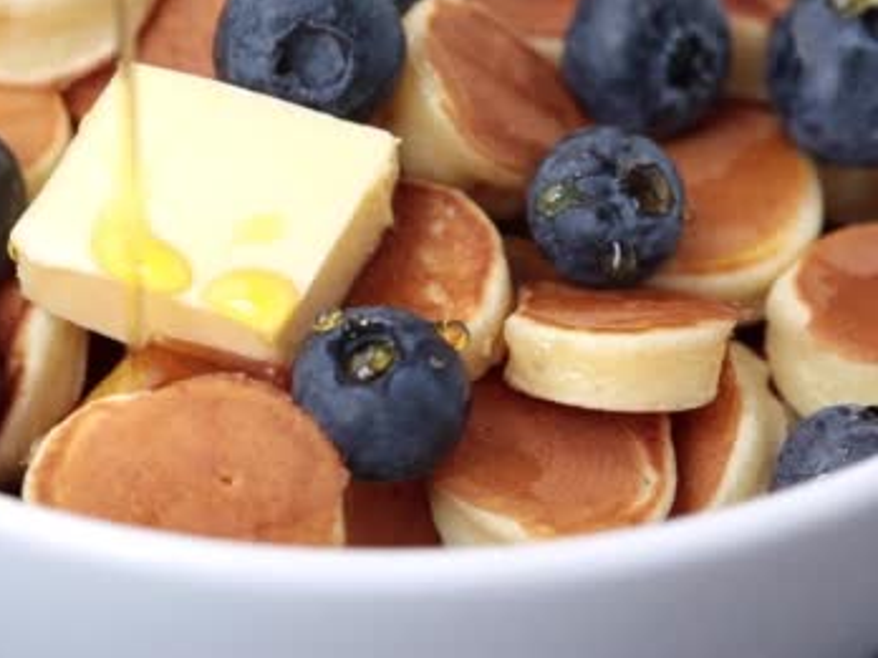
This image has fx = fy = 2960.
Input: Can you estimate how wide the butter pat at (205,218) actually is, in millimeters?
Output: 34 mm
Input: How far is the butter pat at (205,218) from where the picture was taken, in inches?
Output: 10.4 in
